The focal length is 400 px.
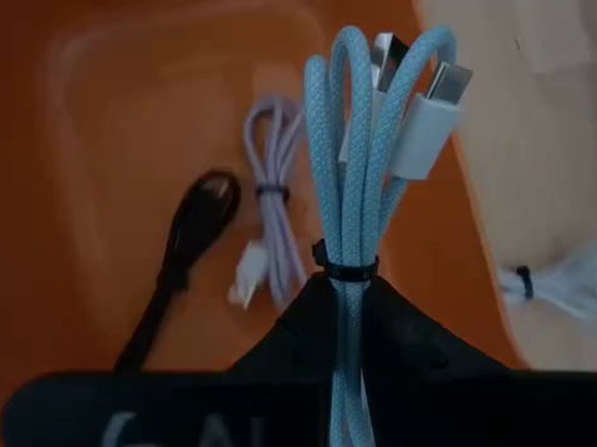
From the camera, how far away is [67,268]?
0.645ft

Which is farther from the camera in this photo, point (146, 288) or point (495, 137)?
point (495, 137)

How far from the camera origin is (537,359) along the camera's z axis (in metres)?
0.225

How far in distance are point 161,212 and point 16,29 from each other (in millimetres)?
112

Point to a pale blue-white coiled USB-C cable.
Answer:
[347, 162]

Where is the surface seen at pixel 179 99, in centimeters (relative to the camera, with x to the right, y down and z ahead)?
(-6.3, -6.6, 21.8)

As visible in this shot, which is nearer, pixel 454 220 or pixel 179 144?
pixel 454 220

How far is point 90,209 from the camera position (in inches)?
8.14

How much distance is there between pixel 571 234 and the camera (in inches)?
9.13

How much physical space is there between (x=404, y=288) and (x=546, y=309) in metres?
0.093

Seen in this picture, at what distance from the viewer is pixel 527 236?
230mm

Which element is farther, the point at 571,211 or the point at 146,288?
the point at 571,211

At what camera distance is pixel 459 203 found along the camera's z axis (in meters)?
0.154

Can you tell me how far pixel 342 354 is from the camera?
9.0cm

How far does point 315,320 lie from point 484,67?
0.727 feet

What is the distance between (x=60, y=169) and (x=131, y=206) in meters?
0.037

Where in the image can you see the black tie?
[346,268]

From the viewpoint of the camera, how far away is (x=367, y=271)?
9.2 centimetres

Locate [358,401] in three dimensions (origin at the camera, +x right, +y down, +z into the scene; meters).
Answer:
(0.014, 0.041, 0.092)
